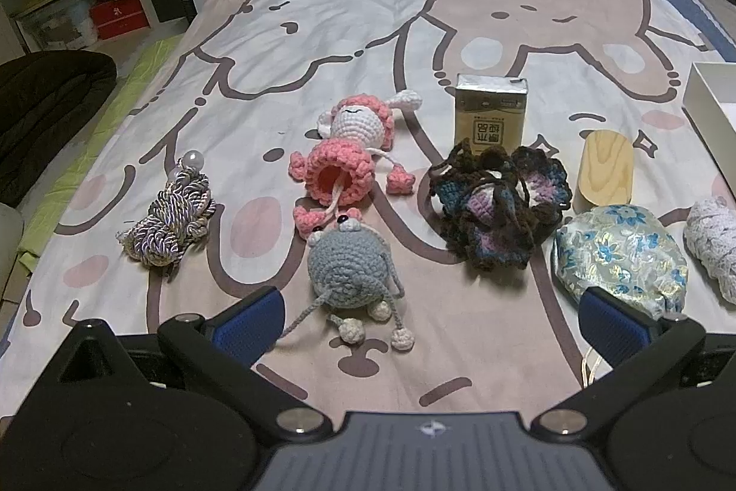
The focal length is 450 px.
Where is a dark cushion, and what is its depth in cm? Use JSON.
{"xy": [75, 80], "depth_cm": 85.3}
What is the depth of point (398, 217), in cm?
33.2
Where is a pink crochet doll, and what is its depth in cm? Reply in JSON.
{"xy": [337, 172], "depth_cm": 32.5}
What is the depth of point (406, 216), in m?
0.333
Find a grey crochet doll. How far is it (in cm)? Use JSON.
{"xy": [350, 267], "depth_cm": 25.0}
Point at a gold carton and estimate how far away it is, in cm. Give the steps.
Location: (490, 104)
Endpoints: (455, 113), (524, 117)
Span in the image = sqrt((524 - 455)^2 + (117 - 113)^2) = 69 px
Actual span ≈ 5.2 cm
Distance = focal length * actual span / span in the image = 450 * 5.2 / 69 = 33.9 cm
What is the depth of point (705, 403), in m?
0.056
